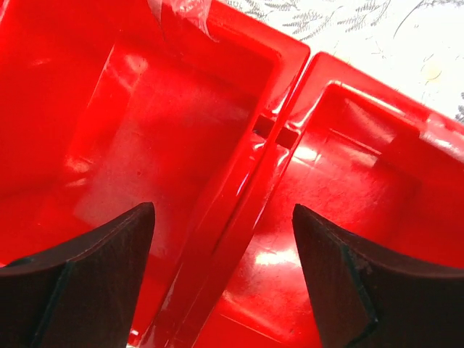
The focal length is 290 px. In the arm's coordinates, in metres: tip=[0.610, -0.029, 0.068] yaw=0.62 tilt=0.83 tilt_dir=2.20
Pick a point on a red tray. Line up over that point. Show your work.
Red tray: pixel (126, 112)
Spot straight below the gripper: (223, 211)
Offset right in the picture ≈ -0.066 m
Offset up in the picture ≈ 0.058 m
Picture right, in the arm's axes = (cos(yaw), sin(yaw)) = (cos(0.62), sin(0.62)) = (0.814, 0.581)
Picture up, in the arm's axes = (-sin(yaw), cos(yaw)) = (-0.581, 0.814)
Move = offset right × picture right + offset up × picture up = -0.066 × (0.814, 0.581) + 0.058 × (-0.581, 0.814) = (-0.087, 0.009) m
Target = tip + move = (0.610, -0.029) + (-0.087, 0.009) = (0.523, -0.020) m
Distance to move = √((-0.087)² + 0.009²) = 0.087 m
Lined up before moving (within 0.02 m)? 0.087 ≥ 0.02, so no
